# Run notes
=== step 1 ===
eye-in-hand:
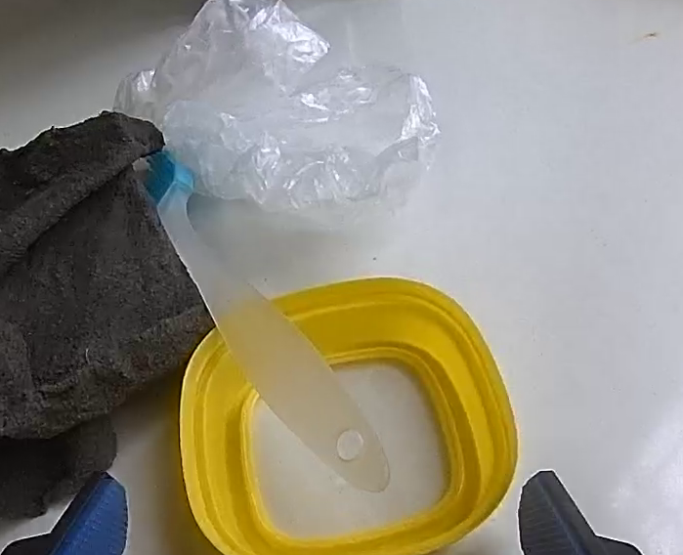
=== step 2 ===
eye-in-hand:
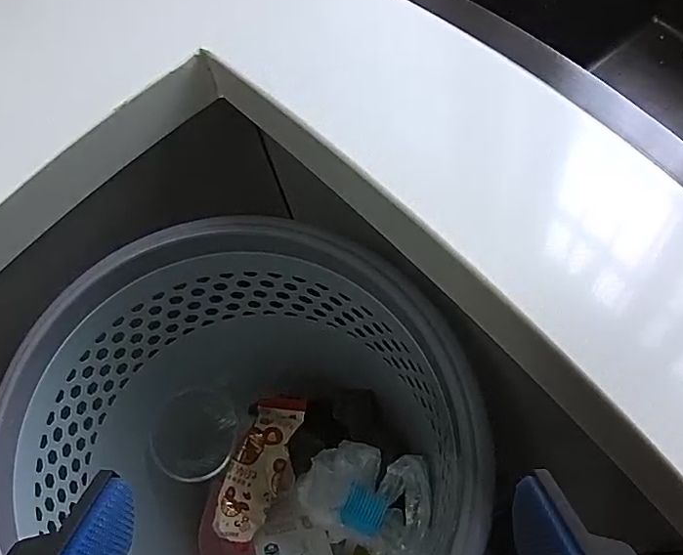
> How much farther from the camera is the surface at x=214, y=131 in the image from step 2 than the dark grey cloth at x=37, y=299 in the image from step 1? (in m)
0.19m
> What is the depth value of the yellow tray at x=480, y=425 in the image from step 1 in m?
0.13m
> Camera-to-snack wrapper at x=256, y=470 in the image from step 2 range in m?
0.41m
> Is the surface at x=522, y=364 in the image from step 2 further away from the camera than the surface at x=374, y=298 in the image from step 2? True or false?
false
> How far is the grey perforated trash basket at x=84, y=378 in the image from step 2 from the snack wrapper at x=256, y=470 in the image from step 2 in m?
0.14m
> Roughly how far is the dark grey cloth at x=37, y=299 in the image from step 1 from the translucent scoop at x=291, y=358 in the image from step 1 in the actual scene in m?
0.07m
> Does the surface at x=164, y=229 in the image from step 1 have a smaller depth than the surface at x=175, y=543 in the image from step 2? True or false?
true
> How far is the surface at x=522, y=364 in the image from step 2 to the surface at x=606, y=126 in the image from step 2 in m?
0.11m
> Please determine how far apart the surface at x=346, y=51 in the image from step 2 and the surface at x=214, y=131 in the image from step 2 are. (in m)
0.10m
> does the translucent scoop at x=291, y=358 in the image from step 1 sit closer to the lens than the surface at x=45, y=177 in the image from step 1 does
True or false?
true
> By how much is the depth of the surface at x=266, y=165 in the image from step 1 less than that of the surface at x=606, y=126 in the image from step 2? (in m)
0.06m
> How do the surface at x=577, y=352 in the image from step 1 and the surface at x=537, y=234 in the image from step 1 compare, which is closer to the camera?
the surface at x=577, y=352 in the image from step 1
